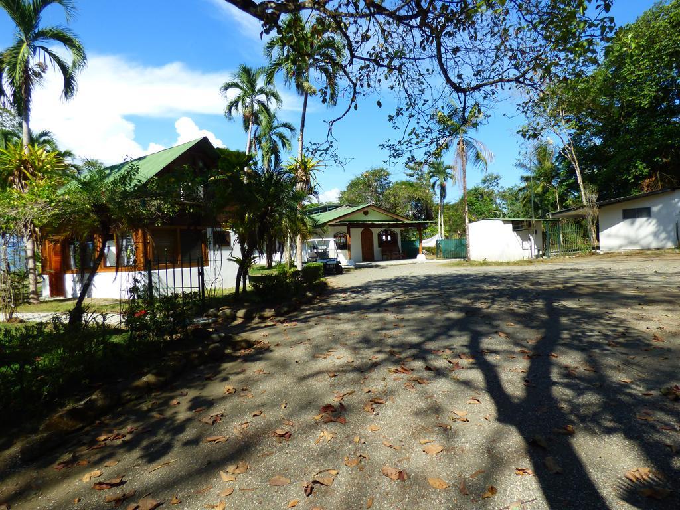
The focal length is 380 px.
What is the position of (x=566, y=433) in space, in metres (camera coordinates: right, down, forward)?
(1.75, 1.38, 2.95)

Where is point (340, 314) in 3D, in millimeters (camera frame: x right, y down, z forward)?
(22, 1318, 8461)

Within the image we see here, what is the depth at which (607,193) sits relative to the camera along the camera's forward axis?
29891 millimetres

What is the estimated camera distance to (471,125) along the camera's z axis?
784 centimetres

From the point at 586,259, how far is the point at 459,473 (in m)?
22.6

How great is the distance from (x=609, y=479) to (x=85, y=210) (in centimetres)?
722

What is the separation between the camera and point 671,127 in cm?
2452

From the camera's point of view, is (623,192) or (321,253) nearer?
(321,253)

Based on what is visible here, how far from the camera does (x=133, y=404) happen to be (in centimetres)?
400

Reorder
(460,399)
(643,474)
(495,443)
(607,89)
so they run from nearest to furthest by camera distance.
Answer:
1. (643,474)
2. (495,443)
3. (460,399)
4. (607,89)

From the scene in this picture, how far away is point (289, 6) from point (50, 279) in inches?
562

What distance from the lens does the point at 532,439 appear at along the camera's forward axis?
289 cm

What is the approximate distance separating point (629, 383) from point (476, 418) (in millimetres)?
1765

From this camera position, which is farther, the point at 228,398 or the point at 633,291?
the point at 633,291

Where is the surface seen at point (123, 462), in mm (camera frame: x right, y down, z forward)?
(-1686, 1618, 2975)

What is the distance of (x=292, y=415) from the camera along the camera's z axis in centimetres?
358

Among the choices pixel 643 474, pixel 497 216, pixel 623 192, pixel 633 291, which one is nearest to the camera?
pixel 643 474

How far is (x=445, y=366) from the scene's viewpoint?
459 centimetres

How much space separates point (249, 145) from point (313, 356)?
2157cm

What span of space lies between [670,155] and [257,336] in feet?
105

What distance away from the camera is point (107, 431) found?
11.4 ft

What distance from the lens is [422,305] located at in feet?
29.3
